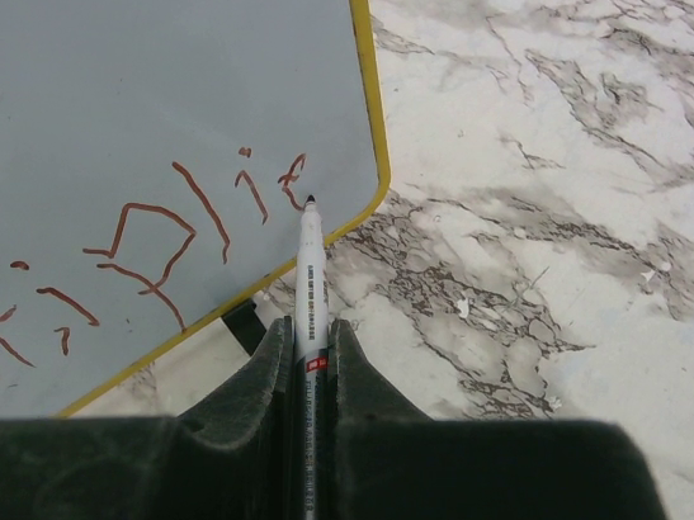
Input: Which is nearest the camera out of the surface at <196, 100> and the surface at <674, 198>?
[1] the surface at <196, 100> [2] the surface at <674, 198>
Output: [1]
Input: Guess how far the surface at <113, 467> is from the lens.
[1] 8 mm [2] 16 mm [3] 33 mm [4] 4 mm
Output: [3]
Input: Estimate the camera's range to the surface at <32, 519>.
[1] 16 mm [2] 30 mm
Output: [2]
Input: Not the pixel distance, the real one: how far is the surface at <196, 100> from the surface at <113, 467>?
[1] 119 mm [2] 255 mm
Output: [1]
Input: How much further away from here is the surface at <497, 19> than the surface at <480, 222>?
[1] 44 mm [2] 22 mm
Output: [1]
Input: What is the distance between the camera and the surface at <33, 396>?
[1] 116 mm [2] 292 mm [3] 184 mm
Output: [3]
